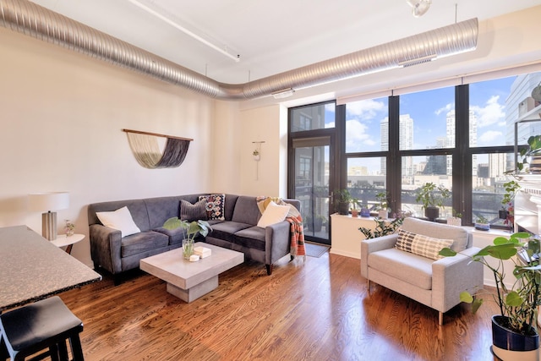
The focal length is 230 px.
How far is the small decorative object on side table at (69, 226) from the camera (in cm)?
284.9
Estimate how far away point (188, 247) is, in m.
2.686
